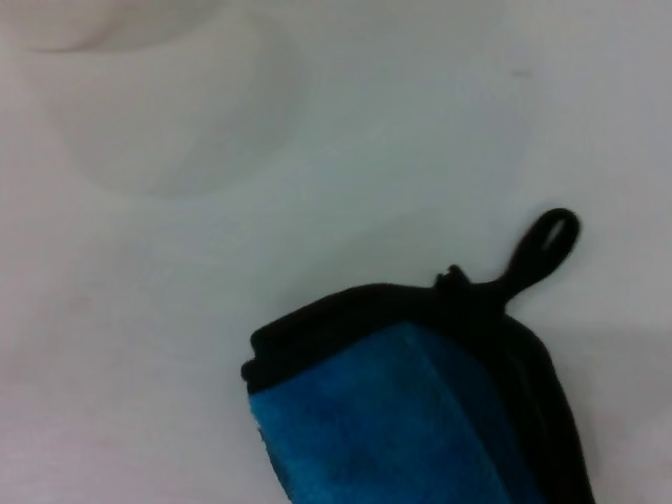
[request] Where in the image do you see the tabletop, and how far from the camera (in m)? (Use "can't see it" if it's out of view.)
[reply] (x=399, y=138), 0.225 meters
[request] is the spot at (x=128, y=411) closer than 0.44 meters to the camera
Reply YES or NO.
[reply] YES.
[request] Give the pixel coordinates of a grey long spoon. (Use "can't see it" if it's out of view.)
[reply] can't see it
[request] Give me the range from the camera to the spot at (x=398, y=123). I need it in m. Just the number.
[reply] 0.226
